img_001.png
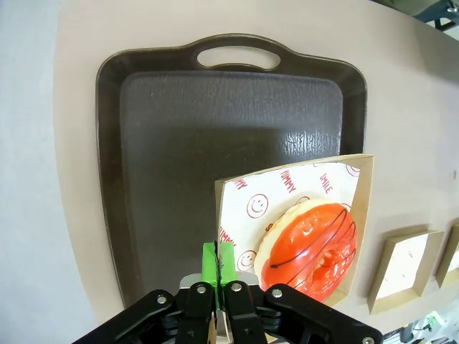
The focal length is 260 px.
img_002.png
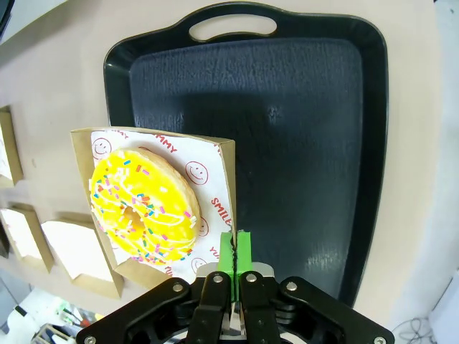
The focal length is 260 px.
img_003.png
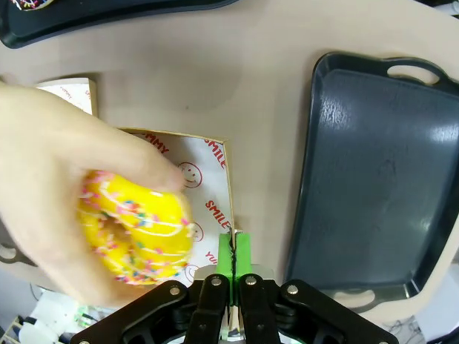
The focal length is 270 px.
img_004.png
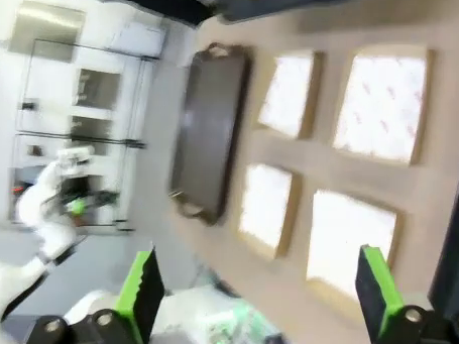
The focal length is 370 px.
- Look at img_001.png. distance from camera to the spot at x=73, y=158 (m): 0.266
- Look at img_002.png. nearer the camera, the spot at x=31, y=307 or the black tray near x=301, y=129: black tray near x=301, y=129
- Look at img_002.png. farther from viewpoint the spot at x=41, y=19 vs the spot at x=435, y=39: spot at x=41, y=19
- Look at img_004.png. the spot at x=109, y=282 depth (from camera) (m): 4.404
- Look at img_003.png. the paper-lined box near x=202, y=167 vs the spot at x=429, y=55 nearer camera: paper-lined box near x=202, y=167
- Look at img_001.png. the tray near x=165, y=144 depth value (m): 0.271
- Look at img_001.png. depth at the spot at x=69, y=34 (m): 0.230
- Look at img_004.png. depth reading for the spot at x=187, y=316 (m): 0.901
